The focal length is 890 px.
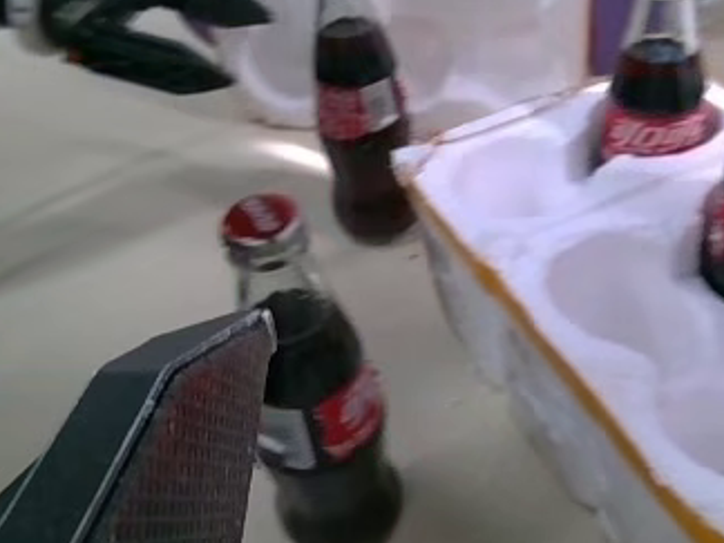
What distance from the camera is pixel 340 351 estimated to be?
32.3 centimetres

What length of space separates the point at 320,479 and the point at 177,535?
27.6 cm

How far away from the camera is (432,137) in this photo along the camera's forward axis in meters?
0.618

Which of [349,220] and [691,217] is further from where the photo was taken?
[349,220]

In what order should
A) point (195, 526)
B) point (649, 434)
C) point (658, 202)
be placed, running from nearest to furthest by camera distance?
point (195, 526) < point (649, 434) < point (658, 202)

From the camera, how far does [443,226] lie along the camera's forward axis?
0.406 m

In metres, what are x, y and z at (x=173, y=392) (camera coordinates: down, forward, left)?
(0.010, 0.075, 0.015)

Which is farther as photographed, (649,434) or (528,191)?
(528,191)

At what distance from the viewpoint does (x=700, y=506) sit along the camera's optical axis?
0.899 ft

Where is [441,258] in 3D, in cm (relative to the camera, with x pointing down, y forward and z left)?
(-0.6, 42.5, -3.9)

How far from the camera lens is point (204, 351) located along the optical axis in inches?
3.38

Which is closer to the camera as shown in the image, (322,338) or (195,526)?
(195,526)

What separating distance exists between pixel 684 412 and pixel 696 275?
0.085 metres

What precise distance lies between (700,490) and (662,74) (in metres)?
0.207

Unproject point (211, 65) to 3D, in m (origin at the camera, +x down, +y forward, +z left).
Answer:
(-0.114, 0.502, 0.083)

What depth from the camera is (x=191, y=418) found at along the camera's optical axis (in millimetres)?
78

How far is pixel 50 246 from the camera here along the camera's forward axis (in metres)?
0.598

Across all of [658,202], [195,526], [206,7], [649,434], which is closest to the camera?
[195,526]

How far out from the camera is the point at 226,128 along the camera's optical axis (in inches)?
26.83

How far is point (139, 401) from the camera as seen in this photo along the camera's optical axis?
73 mm

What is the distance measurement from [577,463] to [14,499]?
32.1 cm

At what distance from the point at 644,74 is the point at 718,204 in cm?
8.1
